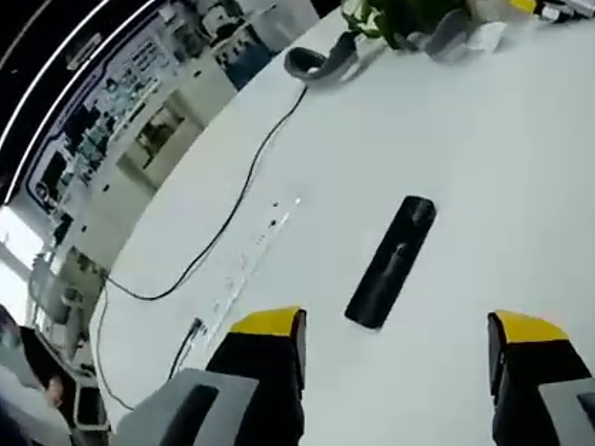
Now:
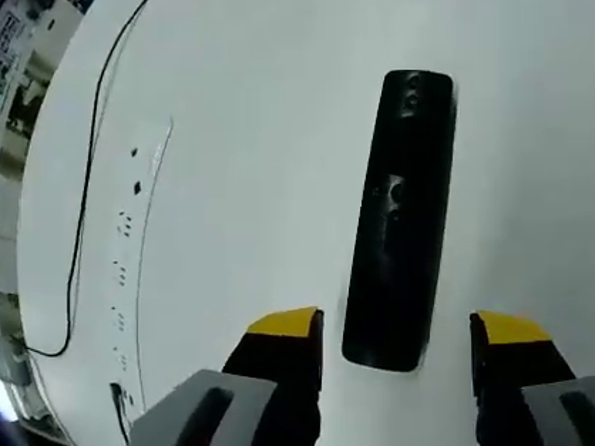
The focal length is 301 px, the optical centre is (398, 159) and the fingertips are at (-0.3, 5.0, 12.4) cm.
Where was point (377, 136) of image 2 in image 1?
[397, 220]
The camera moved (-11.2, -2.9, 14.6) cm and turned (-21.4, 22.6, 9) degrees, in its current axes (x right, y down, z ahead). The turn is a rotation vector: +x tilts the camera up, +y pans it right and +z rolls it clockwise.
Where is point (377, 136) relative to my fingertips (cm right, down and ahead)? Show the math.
In image 1: (397, 220)
Lens distortion: small
With the camera's turn undone = (397, 220) rotated by (21.4, -22.6, -9) degrees = (272, 115)
Parallax in x = 272 - 377 = -105 px
Pixels from centre = 272 - 398 = -126 px
Depth = (focal length · move right - pixels from centre · move ahead) / parallax = (301 · (-11.2) - (-126) · 14.6) / (-105) = (-3371.2 - (-1839.6)) / (-105) = -1531.6 / (-105) = 14.6 cm
Right of the camera = (x - centre x) · depth / focal length = (377 - 398) · 14.6 / 301 = -1.0 cm
Down from the camera = (y - centre y) · depth / focal length = (136 - 159) · 14.6 / 301 = -1.1 cm
Offset = (right, down, depth) - fingertips = (-1.0, -1.1, 14.6) - (-0.3, 5.0, 12.4) = (-0.7, -6.1, 2.2) cm
Between the fingers? no
